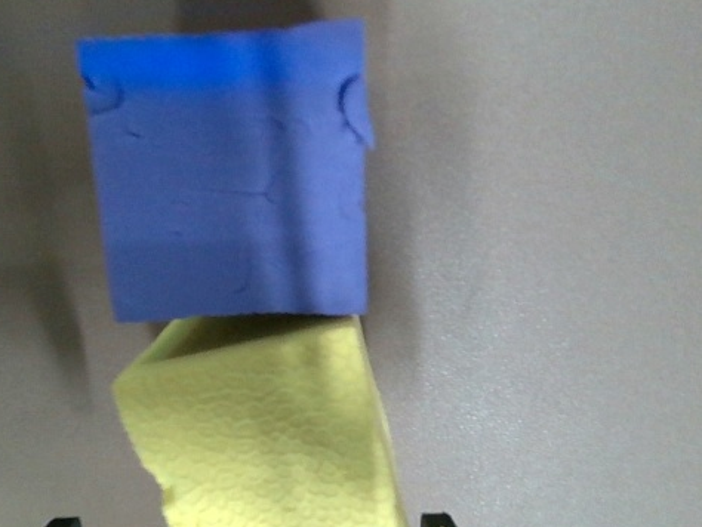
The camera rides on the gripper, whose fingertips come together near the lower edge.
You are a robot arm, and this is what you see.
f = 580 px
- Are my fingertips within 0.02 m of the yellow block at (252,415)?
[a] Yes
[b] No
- b
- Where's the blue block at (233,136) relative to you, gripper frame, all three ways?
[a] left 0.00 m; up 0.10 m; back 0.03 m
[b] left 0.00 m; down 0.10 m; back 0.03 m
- a
